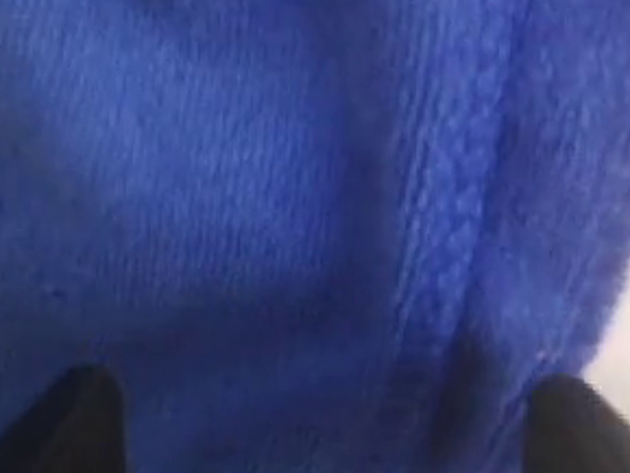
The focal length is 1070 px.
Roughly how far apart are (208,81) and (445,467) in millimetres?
58

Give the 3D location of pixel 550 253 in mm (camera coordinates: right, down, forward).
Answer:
(28, 2, 127)

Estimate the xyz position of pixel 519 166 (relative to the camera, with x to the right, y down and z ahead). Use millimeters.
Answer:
(24, -8, 125)

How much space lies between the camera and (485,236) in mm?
129

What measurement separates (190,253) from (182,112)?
19 millimetres

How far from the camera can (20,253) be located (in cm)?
14.7

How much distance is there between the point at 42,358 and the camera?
0.503 feet

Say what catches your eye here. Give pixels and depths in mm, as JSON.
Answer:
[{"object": "hem", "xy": [465, 195], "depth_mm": 127}]

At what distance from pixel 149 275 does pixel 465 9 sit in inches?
2.14

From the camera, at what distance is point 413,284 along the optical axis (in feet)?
0.433

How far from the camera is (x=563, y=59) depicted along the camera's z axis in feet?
0.393

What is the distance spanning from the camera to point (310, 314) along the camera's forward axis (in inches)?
5.52

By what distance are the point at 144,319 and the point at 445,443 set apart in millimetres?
43

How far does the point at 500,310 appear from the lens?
13.1 cm

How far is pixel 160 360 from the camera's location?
5.83 inches
